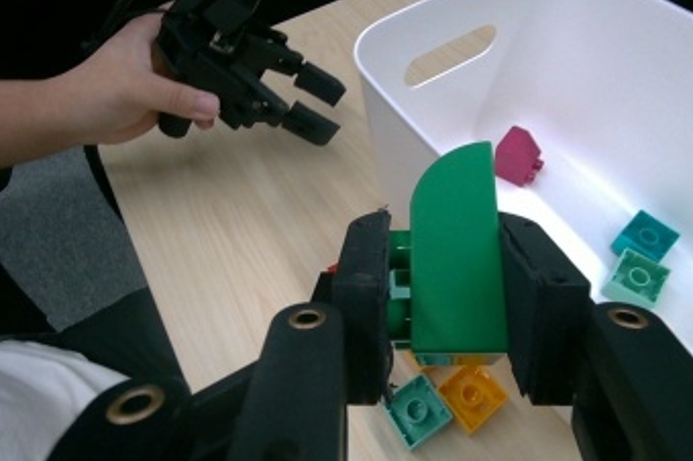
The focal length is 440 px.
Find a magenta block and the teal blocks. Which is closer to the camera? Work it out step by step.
Magenta block: at (518, 156), depth ≈ 35.2 cm
Teal blocks: at (645, 247), depth ≈ 31.3 cm
Compare the depths: 31.3 < 35.2
Closer: teal blocks
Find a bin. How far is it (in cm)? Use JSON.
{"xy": [685, 96], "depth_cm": 27.9}
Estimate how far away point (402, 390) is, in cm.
26.8
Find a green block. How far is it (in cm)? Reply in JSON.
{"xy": [455, 251], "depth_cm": 9.5}
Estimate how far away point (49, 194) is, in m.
1.166
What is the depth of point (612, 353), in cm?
6.2
